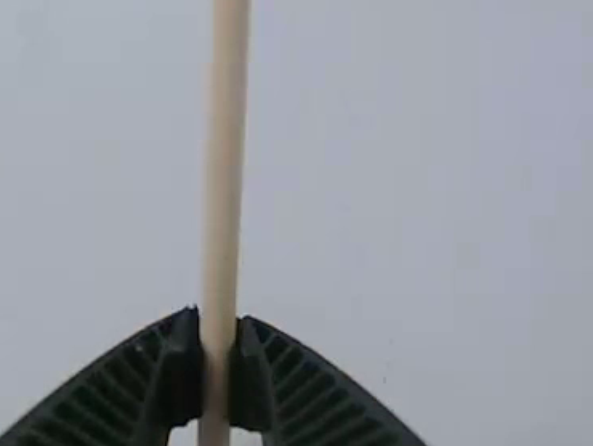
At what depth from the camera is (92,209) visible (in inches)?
13.53

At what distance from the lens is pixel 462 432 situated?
29.8 cm

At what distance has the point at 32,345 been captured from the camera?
38.0 cm

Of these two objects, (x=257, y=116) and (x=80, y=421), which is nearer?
(x=80, y=421)

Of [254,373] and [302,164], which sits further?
[302,164]

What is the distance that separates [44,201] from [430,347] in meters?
0.198

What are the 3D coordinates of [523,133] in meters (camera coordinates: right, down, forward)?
(0.081, -0.032, 0.261)

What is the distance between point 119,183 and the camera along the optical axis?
334 millimetres

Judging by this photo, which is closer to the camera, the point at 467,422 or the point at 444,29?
the point at 444,29

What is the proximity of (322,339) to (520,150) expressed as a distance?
114 millimetres

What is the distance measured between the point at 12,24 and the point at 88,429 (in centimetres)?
29.1

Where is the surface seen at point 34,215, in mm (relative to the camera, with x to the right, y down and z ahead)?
(-132, -4, 358)

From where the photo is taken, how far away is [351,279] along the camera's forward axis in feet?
0.987

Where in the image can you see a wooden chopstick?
(231, 48)

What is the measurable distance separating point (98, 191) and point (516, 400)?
0.670ft

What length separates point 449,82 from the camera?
26.6 centimetres

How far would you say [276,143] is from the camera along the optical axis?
0.982 ft

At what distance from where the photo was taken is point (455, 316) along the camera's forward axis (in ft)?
0.944
